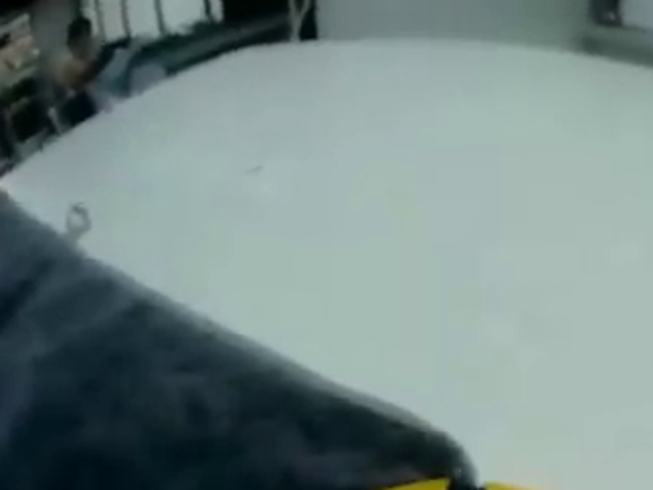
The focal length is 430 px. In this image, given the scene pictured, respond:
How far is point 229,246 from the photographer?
0.247 metres

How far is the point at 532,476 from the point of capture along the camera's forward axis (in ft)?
0.345

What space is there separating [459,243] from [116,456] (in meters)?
0.184

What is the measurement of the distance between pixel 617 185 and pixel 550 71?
33.6cm

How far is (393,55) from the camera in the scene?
25.22 inches

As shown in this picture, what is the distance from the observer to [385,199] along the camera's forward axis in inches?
10.07

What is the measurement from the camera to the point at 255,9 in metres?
3.387

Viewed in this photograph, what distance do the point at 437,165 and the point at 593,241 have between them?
0.408 feet

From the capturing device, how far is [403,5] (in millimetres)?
2308

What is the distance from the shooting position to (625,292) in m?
0.156

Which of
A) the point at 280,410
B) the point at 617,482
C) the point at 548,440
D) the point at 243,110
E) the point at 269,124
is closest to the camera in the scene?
the point at 617,482

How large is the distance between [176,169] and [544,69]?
0.469 metres

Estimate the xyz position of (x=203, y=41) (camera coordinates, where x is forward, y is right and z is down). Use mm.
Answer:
(2147, -758, -1114)

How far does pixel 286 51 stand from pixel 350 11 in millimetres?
1971

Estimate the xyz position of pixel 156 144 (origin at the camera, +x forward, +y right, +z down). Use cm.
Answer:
(46.6, -20.4, -11.6)

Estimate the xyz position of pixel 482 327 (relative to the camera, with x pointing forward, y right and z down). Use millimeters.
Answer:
(160, 61, 33)

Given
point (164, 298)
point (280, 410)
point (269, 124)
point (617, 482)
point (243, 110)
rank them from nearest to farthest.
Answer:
point (617, 482) → point (280, 410) → point (164, 298) → point (269, 124) → point (243, 110)

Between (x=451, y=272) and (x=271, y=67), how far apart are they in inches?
25.06

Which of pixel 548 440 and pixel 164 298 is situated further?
pixel 164 298

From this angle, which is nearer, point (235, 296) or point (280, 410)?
point (280, 410)

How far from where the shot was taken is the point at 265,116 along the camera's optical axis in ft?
1.475

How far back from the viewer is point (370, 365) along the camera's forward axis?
0.157m
